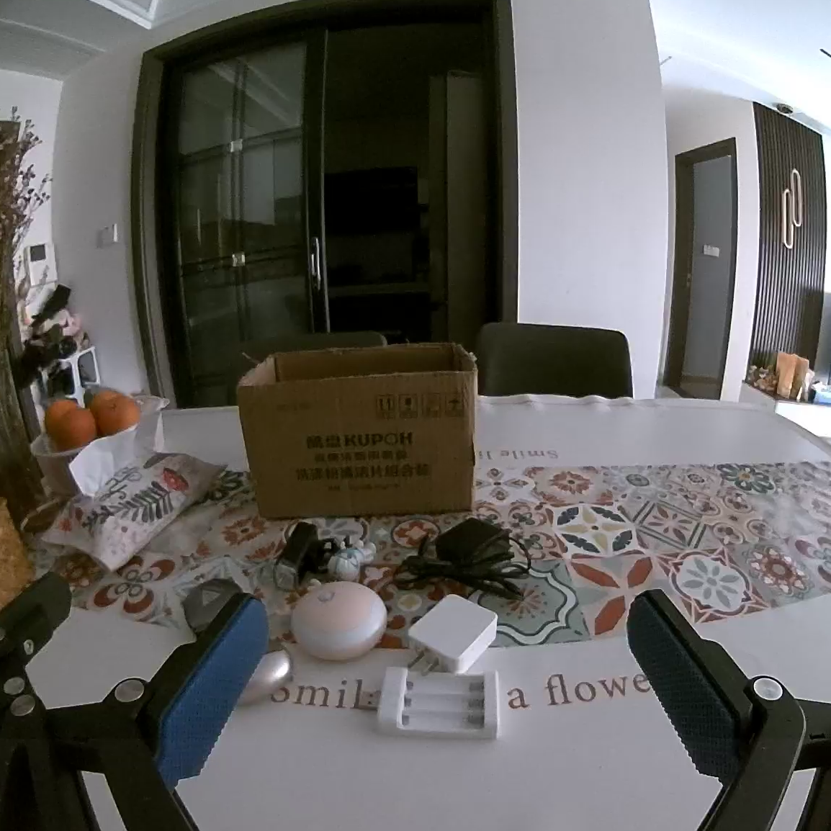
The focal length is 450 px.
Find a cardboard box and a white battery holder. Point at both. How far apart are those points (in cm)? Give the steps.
Cardboard box: at (345, 432), depth: about 40.4 cm
White battery holder: at (425, 705), depth: about 25.2 cm
Difference across the image: about 19.9 cm
Depth difference = 40.4 - 25.2 = 15.2 cm
Straight-line distance = sqrt(difference across the image^2 + depth difference^2) = sqrt(19.9^2 + 15.2^2) = 25.0 cm
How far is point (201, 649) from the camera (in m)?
0.078
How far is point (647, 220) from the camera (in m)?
1.360
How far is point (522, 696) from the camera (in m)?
0.262
